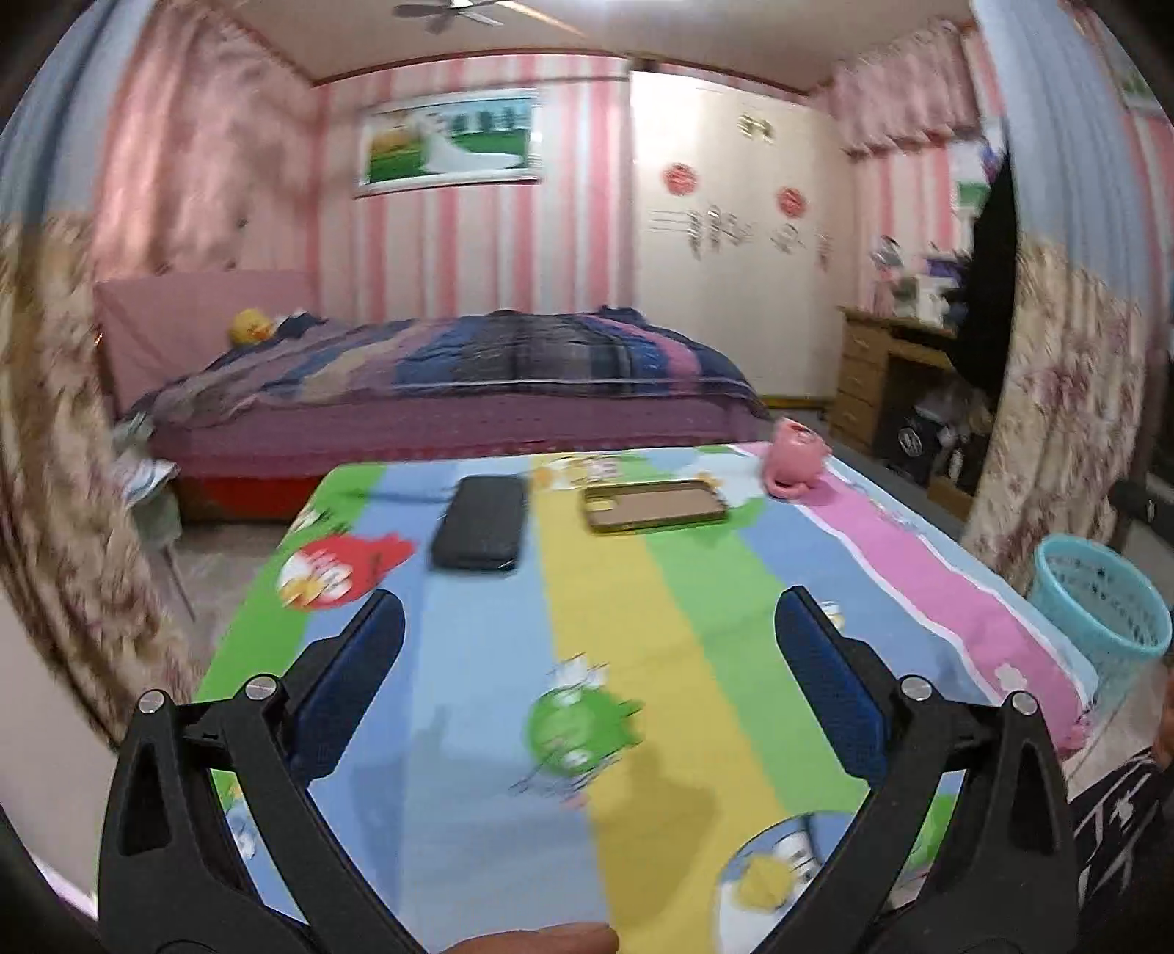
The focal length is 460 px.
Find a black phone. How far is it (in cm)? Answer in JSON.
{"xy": [481, 533], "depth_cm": 39.8}
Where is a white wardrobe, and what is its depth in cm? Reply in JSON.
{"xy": [734, 221], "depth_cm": 235.0}
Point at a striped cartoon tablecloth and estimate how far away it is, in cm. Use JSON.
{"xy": [478, 734], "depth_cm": 22.0}
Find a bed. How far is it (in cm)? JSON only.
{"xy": [456, 382], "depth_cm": 116.2}
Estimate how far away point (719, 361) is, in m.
1.304
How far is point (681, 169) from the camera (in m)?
2.211
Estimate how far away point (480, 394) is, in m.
1.161
